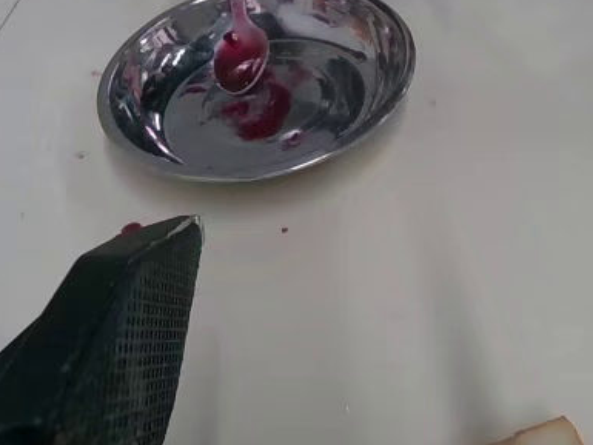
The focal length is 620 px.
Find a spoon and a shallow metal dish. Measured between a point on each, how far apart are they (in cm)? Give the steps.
Spoon: at (244, 48), depth ≈ 27.9 cm
Shallow metal dish: at (342, 56), depth ≈ 29.2 cm
Difference across the image ≈ 4.5 cm
Depth difference = 29.2 - 27.9 = 1.3 cm
Distance = √(difference across the image² + depth difference²) = √(4.5² + 1.3²) = 4.7 cm
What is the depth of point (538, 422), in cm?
17.6
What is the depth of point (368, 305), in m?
0.210
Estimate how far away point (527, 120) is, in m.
0.262
